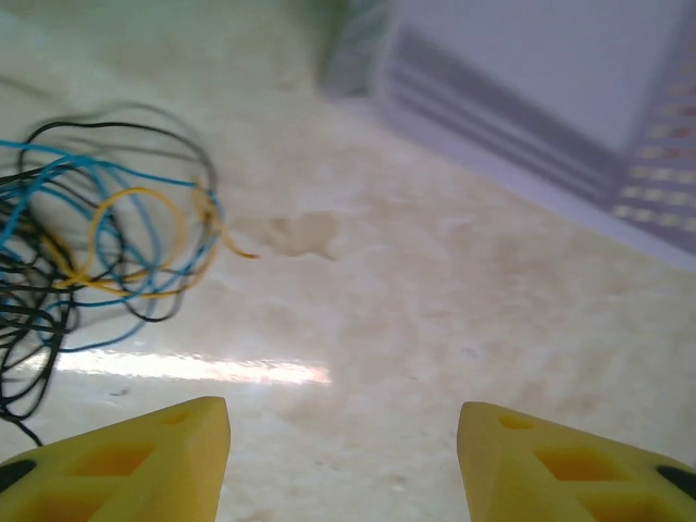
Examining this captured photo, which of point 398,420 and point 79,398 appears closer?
point 79,398

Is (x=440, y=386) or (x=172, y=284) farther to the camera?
(x=440, y=386)

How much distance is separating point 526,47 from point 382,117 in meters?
0.168

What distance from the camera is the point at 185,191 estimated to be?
0.679 feet

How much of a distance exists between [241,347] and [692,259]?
26.7cm

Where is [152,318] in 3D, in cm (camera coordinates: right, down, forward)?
(-9.6, 2.7, 21.7)

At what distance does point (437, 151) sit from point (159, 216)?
0.435 feet

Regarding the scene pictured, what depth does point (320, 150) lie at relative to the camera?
0.228 metres

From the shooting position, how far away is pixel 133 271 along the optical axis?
0.207m

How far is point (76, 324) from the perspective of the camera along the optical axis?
20.4cm

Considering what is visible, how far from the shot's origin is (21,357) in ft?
0.650

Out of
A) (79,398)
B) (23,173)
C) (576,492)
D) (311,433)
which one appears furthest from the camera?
(311,433)

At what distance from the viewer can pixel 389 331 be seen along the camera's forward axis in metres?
0.280

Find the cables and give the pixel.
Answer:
(103, 234)

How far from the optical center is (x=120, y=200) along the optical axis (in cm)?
19.7

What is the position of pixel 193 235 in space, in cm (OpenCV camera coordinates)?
(-7.4, -1.5, 21.4)

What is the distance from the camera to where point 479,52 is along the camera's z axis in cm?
24.6

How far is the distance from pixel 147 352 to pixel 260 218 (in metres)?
0.092
